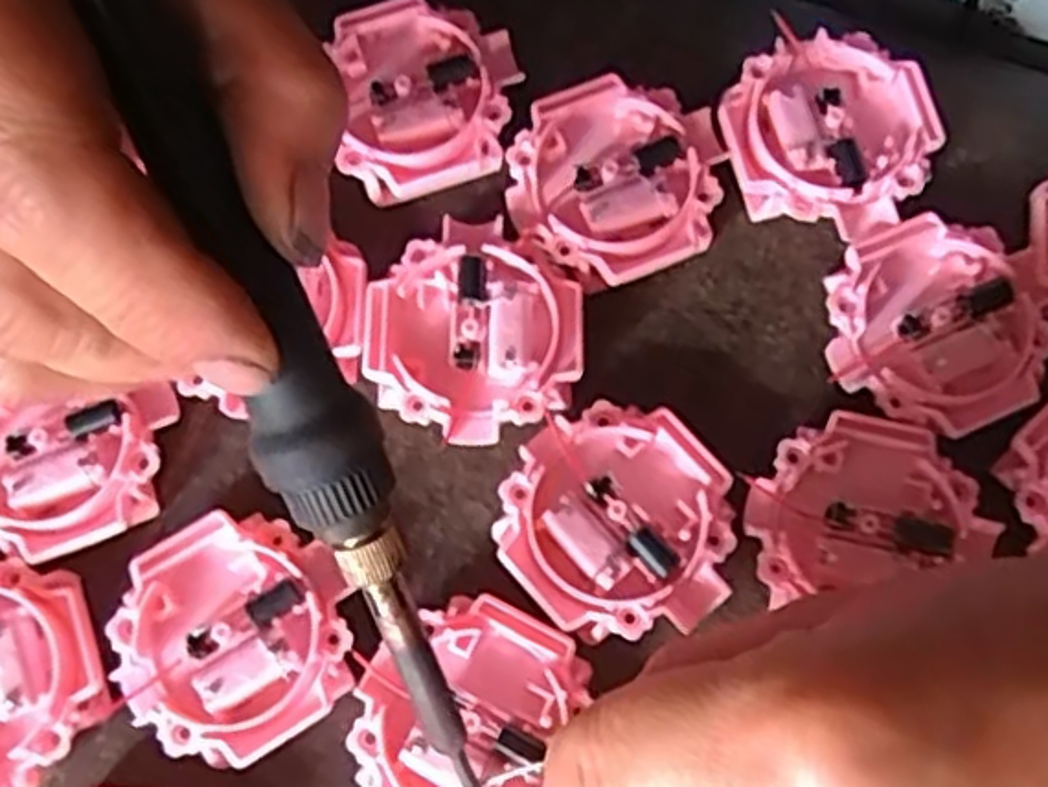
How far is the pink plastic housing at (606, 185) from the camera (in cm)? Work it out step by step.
Endpoints: (504, 194), (723, 192)
True span ~ 5.5 cm
Apparent span = sqrt((723 - 504)**2 + (194 - 192)**2) = 219 px
Focal length ~ 1060 px
Depth = focal length * true span / apparent span = 1060 * 5.5 / 219 = 26.6 cm
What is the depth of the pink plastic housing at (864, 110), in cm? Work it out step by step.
Endpoints: (849, 33), (848, 242)
True span ~ 5.3 cm
Apparent span = sqrt((849 - 848)**2 + (242 - 33)**2) = 209 px
Depth = focal length * true span / apparent span = 1060 * 5.3 / 209 = 26.9 cm
